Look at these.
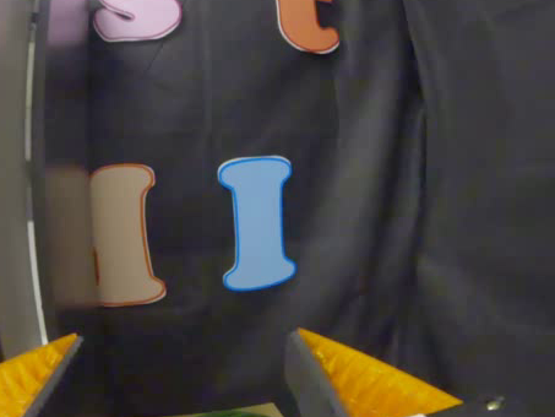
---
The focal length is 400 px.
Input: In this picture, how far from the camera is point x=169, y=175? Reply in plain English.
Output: Maybe 73.3 centimetres.
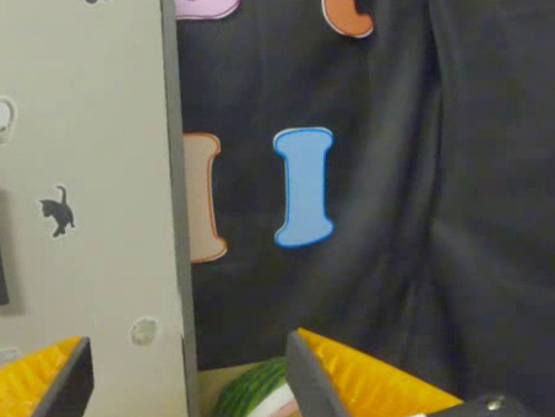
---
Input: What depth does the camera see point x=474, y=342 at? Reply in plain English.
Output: Point x=474, y=342 sits about 96.1 centimetres away.
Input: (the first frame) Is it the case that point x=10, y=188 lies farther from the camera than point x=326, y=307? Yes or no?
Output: no
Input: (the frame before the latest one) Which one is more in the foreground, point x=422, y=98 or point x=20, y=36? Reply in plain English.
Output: Point x=20, y=36 is closer to the camera.
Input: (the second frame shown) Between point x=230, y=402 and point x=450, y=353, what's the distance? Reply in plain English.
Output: Straight line: 70.8 centimetres.
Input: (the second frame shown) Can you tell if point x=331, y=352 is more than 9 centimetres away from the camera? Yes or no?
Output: yes
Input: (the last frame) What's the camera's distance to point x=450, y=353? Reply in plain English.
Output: 103.4 centimetres, roughly.
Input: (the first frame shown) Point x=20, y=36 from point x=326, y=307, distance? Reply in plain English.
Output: approx 82.7 centimetres
